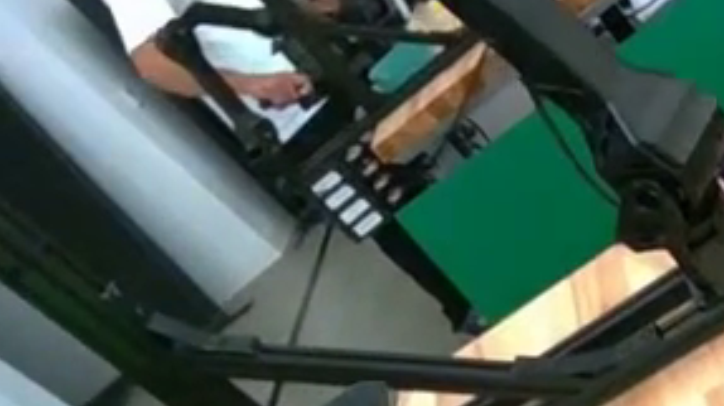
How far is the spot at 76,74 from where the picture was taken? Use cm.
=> Maybe 426.6 cm.
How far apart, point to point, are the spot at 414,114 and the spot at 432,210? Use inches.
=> Somewhere around 7.4 in.
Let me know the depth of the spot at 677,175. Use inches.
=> Looks like 19.1 in.
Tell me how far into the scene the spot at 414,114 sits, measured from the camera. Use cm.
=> It's about 161.7 cm away.
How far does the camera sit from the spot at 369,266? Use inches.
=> Approximately 142.0 in.
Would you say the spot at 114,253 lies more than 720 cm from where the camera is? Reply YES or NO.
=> NO
